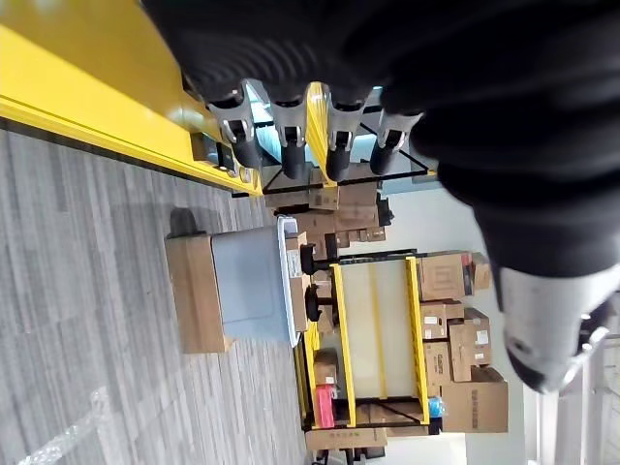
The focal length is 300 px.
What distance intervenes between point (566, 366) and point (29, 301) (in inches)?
34.68

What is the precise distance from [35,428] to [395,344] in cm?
291.5

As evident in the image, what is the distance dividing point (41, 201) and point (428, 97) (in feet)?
2.913

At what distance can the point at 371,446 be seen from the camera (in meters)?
2.880

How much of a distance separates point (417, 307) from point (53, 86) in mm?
2631

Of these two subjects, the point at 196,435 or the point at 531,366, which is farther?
the point at 196,435

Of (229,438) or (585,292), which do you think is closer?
(585,292)

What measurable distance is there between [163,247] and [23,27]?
2.355ft

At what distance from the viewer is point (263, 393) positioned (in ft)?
6.417

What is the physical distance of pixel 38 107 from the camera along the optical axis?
0.512 meters

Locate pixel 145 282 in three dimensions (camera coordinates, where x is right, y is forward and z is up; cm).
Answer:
(-55.3, 99.3, -10.9)

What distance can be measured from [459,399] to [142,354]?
109.00 inches

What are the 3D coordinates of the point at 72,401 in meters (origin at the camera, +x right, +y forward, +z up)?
(-0.564, 0.702, -0.356)

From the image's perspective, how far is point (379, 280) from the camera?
3.025 meters

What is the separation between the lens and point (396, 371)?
3.122 metres

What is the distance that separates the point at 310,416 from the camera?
2.920 metres

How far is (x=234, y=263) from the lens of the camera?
1.138 metres

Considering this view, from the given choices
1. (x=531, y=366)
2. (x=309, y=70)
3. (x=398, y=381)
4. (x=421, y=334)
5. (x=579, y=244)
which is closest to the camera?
(x=309, y=70)

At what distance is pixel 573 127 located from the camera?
0.072m

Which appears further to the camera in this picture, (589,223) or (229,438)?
(229,438)

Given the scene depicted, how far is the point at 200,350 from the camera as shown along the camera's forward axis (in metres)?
1.175

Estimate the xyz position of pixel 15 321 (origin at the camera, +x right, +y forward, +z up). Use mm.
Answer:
(-601, 605, -145)

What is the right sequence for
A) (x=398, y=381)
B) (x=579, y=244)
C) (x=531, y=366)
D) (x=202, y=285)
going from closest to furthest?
(x=579, y=244)
(x=531, y=366)
(x=202, y=285)
(x=398, y=381)
